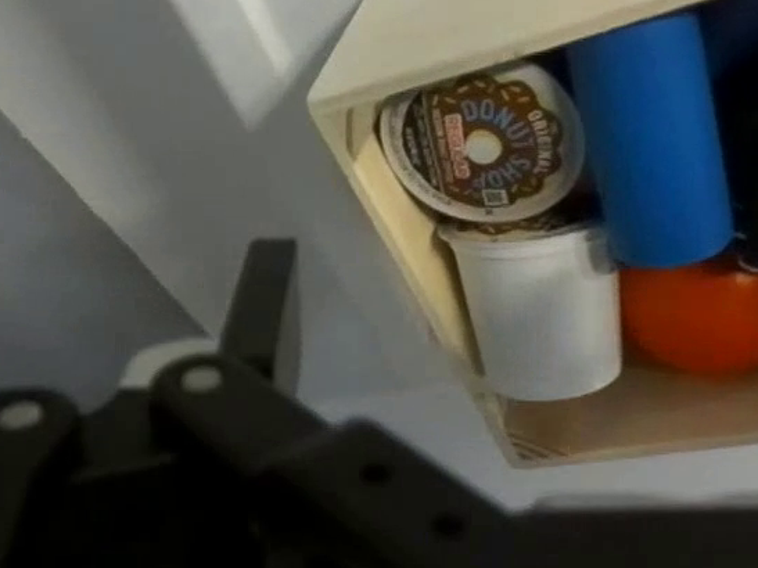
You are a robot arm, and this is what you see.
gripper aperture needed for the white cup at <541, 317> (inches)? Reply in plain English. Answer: From the image, the width of the white cup at <541, 317> is estimated at 1.5 inches.
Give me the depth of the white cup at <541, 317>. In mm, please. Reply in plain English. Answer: Measured from the camera, the white cup at <541, 317> is 252 millimeters away.
